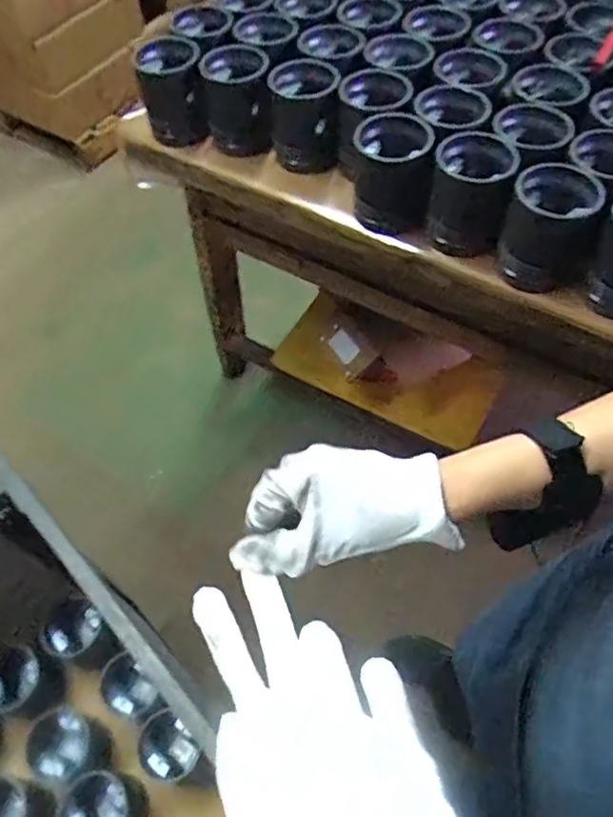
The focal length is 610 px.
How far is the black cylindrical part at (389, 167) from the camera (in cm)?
76.8
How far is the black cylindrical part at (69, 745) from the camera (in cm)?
87.5
